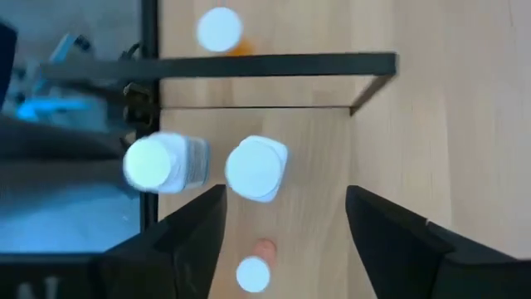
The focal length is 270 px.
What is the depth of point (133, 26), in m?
0.995
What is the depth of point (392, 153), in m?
0.295
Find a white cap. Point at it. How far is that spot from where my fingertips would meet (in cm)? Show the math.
Where the fingertips would meet: pixel (292, 194), depth: about 10.9 cm
White cap: pixel (220, 27), depth: about 26.1 cm
Forward = object depth - fingertip depth = 26.1 - 10.9 = 15.2 cm
Right of the fingertips: about -5.5 cm
Down from the fingertips: about -13.6 cm
Total distance = sqrt(forward^2 + right^2 + down^2) = sqrt(15.2^2 + (-5.5)^2 + (-13.6)^2) = 21.1 cm
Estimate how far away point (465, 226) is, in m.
0.281
